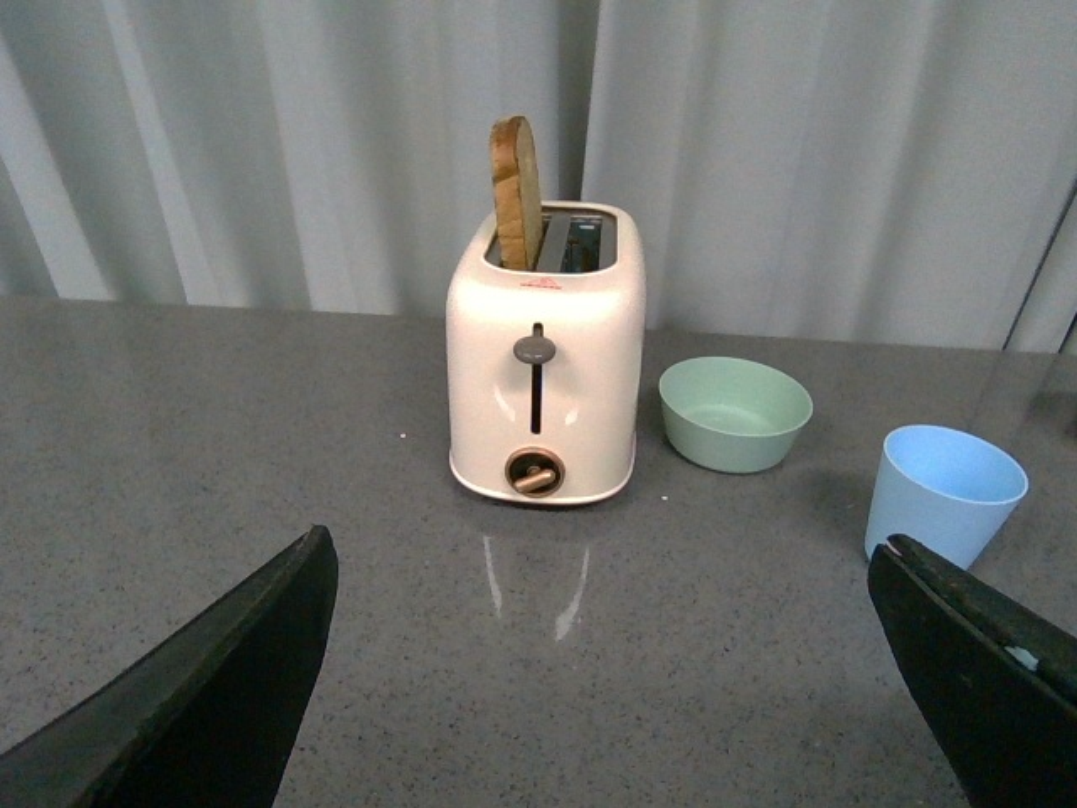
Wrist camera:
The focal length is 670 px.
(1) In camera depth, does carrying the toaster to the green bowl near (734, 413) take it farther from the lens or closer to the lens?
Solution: farther
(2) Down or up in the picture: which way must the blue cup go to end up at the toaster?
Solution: up
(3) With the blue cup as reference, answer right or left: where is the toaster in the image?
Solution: left
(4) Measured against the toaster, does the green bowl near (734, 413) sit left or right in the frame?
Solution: right
